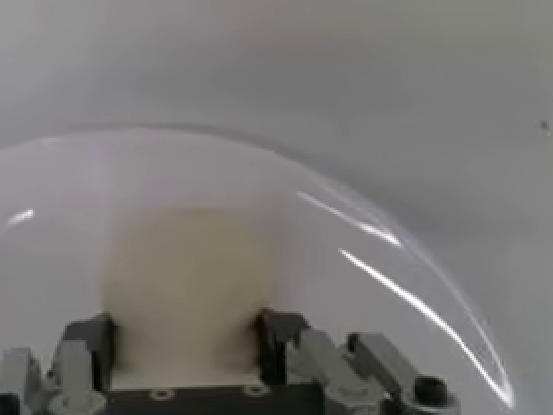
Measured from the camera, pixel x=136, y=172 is 25.0 centimeters away.
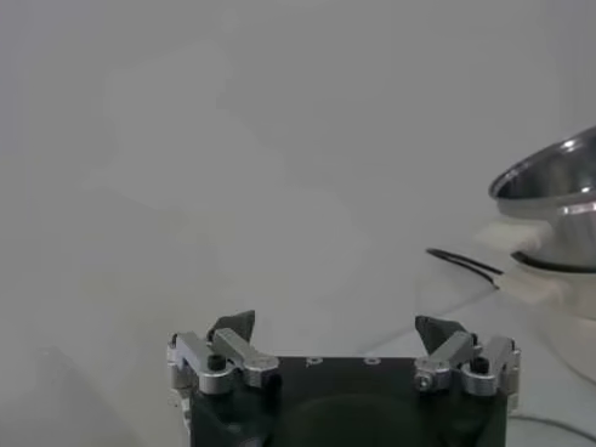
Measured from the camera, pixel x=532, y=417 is 40.0 centimeters away.
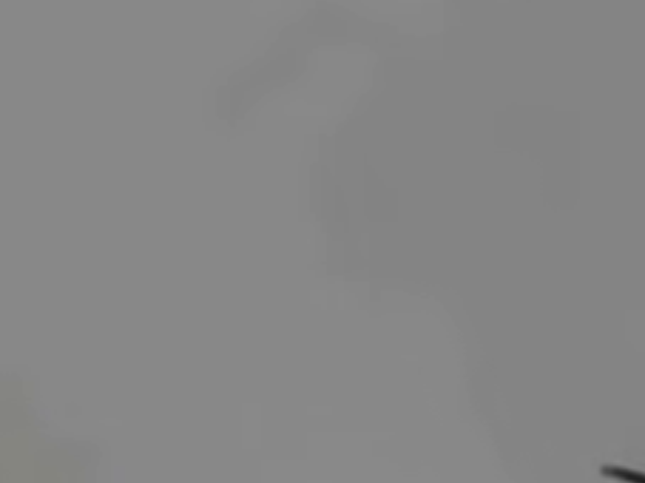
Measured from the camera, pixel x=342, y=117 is 63.9 centimeters away.
